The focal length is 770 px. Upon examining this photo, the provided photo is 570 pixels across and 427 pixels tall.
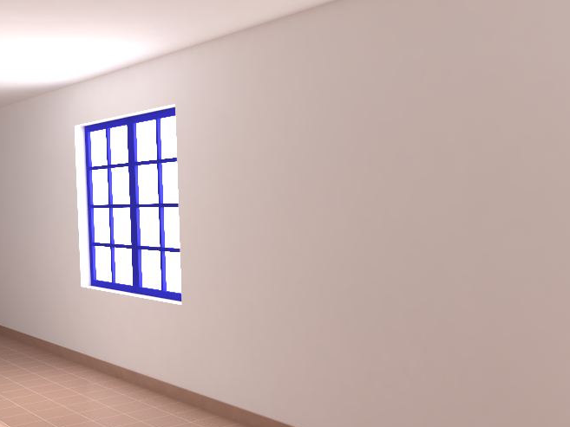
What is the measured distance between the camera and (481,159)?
346 centimetres

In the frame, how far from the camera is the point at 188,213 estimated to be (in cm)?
536

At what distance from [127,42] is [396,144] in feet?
6.95

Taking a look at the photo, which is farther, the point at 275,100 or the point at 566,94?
the point at 275,100

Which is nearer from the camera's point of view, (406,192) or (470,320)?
(470,320)

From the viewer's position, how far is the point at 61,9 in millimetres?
4124

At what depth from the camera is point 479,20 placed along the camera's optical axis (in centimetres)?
345

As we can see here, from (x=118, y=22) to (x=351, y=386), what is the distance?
2462 millimetres

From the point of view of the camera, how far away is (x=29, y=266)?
7.77 meters

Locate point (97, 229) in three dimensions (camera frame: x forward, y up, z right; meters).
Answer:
(6.91, -0.15, -1.70)

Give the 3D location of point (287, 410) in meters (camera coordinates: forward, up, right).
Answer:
(4.58, -1.19, 0.02)

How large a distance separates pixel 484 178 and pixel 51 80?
14.0 ft

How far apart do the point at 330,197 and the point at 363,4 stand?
1.02m

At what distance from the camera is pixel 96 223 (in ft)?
22.7

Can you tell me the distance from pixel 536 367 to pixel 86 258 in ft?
15.0

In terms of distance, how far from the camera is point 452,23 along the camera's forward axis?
356 centimetres

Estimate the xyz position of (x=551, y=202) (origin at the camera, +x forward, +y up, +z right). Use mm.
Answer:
(3194, 45, 1090)

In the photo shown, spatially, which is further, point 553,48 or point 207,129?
point 207,129

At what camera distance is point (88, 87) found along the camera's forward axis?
654cm

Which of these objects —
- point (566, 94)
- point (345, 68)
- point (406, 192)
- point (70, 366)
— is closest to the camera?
point (566, 94)

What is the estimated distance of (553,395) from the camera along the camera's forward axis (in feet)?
10.5

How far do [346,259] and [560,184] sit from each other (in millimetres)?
1306

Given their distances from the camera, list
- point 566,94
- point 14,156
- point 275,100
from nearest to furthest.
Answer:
point 566,94
point 275,100
point 14,156
